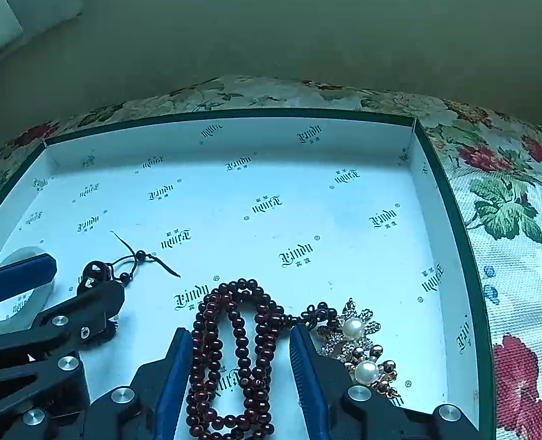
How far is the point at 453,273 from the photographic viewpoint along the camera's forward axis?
131mm

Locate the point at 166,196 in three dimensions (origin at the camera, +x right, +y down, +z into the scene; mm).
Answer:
(-72, -18, 207)

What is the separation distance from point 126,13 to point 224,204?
0.366m

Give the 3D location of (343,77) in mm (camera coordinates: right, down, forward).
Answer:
(106, -204, 401)

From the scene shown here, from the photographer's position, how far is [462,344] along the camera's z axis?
0.356 feet

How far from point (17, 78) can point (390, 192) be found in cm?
61.3

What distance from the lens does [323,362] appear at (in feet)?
0.296

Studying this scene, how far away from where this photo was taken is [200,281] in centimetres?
15.8

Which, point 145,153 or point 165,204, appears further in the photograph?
point 145,153

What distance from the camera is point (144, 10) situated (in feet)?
1.103

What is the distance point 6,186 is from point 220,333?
0.235m

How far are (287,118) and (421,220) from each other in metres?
0.113

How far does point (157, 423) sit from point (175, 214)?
5.82 inches

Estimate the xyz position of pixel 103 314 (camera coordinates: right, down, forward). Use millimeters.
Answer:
(-75, 41, 119)

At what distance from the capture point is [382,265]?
157mm

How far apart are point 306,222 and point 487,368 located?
125 millimetres

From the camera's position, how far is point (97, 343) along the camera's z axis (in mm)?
135

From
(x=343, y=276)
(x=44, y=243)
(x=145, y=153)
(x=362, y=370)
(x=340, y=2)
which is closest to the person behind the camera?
(x=362, y=370)

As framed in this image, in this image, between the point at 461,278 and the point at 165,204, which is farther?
the point at 165,204

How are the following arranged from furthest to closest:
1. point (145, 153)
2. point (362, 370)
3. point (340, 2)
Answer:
1. point (340, 2)
2. point (145, 153)
3. point (362, 370)

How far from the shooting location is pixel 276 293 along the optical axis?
0.493 ft

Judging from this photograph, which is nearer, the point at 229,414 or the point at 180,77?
the point at 229,414

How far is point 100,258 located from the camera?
17.4 centimetres
